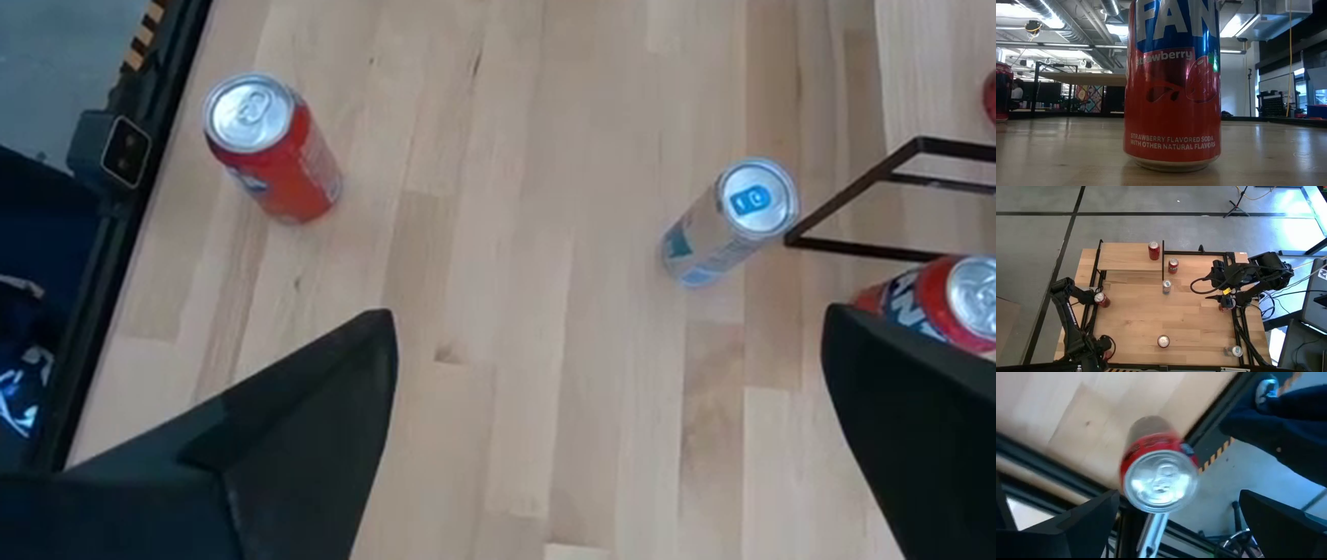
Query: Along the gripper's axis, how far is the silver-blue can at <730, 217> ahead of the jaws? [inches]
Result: Around 11.3 inches.
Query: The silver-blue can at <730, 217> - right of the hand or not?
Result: Yes.
